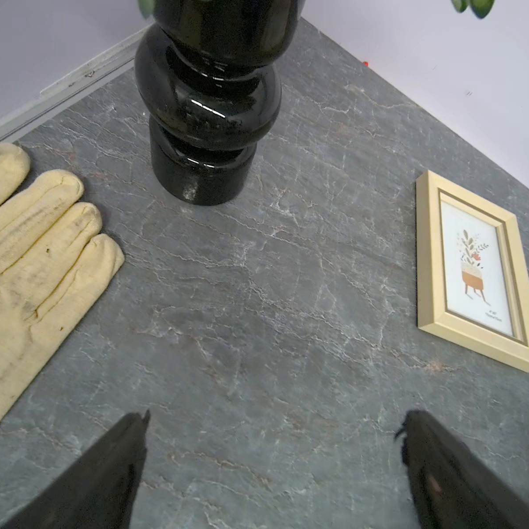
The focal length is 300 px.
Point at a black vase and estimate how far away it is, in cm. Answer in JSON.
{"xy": [208, 83], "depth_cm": 19.0}
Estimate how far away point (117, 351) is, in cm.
21.0
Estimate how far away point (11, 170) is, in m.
0.226
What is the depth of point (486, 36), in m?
0.399
